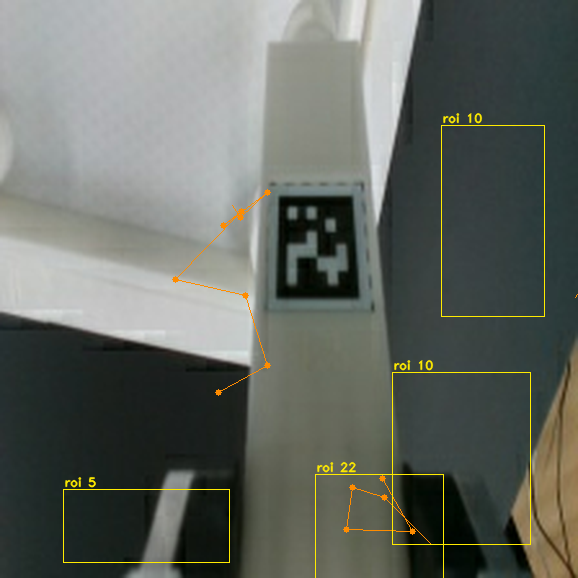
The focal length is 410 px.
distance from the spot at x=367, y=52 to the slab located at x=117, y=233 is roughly 15 cm
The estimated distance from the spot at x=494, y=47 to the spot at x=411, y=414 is 15 cm.
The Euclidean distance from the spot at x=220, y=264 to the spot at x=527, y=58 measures 18 cm.
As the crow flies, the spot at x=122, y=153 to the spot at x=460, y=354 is 23 cm.
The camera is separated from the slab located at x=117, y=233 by 23 cm.
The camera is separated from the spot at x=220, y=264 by 23 cm.
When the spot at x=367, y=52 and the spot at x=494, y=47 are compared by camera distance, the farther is the spot at x=494, y=47.
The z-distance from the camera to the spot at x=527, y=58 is 22 cm.
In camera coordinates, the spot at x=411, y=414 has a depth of 30 cm.
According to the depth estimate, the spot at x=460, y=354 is 29 cm from the camera.
